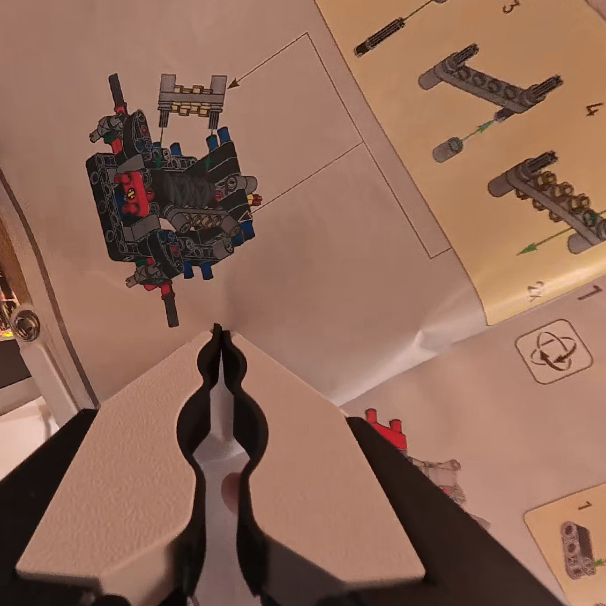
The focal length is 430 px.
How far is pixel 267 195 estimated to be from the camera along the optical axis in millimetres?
145

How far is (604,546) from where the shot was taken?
14.6 cm

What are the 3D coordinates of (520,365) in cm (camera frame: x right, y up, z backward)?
(6.5, -2.2, -14.8)

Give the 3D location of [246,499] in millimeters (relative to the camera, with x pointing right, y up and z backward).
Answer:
(-11, -35, -71)

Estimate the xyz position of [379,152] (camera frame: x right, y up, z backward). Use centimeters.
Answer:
(1.9, 4.2, -14.1)

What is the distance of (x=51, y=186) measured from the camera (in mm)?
153

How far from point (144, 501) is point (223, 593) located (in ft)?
0.353

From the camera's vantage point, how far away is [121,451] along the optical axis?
7.6 cm

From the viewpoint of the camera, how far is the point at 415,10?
14.4 cm

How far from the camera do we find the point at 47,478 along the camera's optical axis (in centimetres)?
6.8

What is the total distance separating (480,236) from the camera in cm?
13.7

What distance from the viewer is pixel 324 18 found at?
148mm

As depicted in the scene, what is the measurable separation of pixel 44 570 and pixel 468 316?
0.124 metres

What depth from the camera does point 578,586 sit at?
0.475 ft
